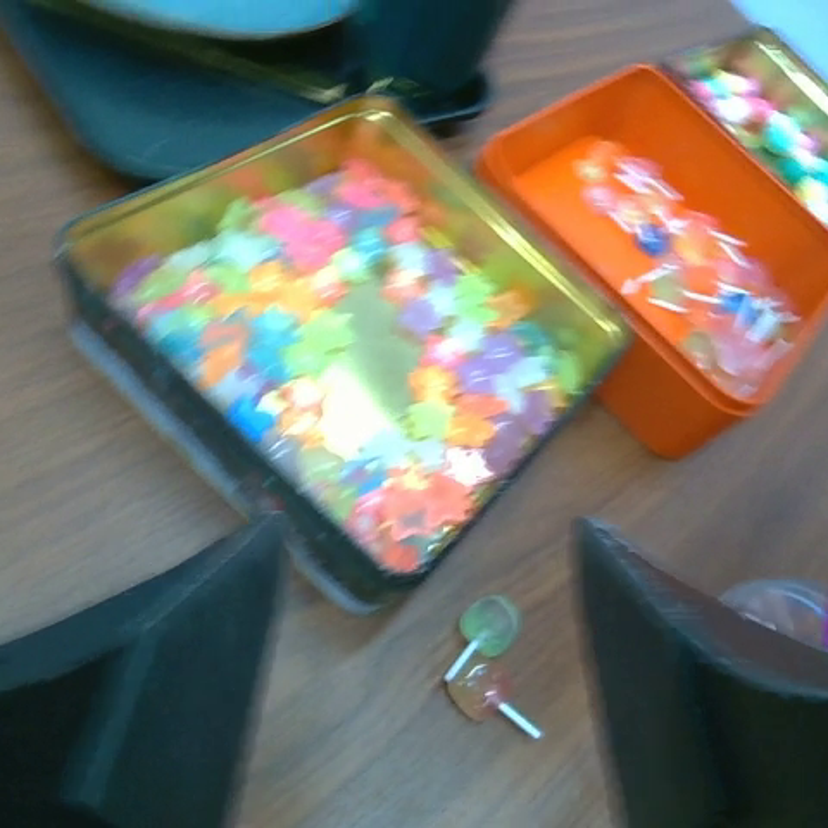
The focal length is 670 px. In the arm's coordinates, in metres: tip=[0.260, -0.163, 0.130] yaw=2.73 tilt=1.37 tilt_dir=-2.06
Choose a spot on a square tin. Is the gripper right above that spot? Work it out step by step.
Square tin: at (111, 233)
Spot straight below the gripper: (331, 640)
Error right in the image: about -0.101 m
Error up in the image: about 0.128 m
Image right, in the arm's axes = (cos(yaw), sin(yaw)) = (cos(2.73), sin(2.73)) = (-0.916, 0.400)
Image up, in the arm's axes = (-sin(yaw), cos(yaw)) = (-0.400, -0.916)
Move = error right * image right + error up * image up = -0.101 * (-0.916, 0.400) + 0.128 * (-0.400, -0.916) = (0.041, -0.158) m
Goal = tip + move = (0.260, -0.163) + (0.041, -0.158) = (0.301, -0.321) m
Length of the move = sqrt(0.041^2 + (-0.158)^2) = 0.163 m
Lined up (within 0.02 m)? 0.163 >= 0.02, so no
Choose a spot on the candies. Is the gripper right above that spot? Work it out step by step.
Candies: at (354, 345)
Spot straight below the gripper: (331, 640)
Error right in the image: about -0.003 m
Error up in the image: about 0.124 m
Image right, in the arm's axes = (cos(yaw), sin(yaw)) = (cos(2.73), sin(2.73)) = (-0.916, 0.400)
Image up, in the arm's axes = (-sin(yaw), cos(yaw)) = (-0.400, -0.916)
Move = error right * image right + error up * image up = -0.003 * (-0.916, 0.400) + 0.124 * (-0.400, -0.916) = (-0.047, -0.115) m
Goal = tip + move = (0.260, -0.163) + (-0.047, -0.115) = (0.213, -0.278) m
Length of the move = sqrt((-0.047)^2 + (-0.115)^2) = 0.124 m
Lined up (within 0.02 m)? 0.124 >= 0.02, so no
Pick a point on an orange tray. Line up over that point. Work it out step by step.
Orange tray: at (533, 163)
Spot straight below the gripper: (331, 640)
Error right in the image: about 0.096 m
Error up in the image: about 0.290 m
Image right, in the arm's axes = (cos(yaw), sin(yaw)) = (cos(2.73), sin(2.73)) = (-0.916, 0.400)
Image up, in the arm's axes = (-sin(yaw), cos(yaw)) = (-0.400, -0.916)
Move = error right * image right + error up * image up = 0.096 * (-0.916, 0.400) + 0.290 * (-0.400, -0.916) = (-0.204, -0.227) m
Goal = tip + move = (0.260, -0.163) + (-0.204, -0.227) = (0.056, -0.390) m
Length of the move = sqrt((-0.204)^2 + (-0.227)^2) = 0.305 m
Lined up to begin with (within 0.02 m)? 0.305 >= 0.02, so no
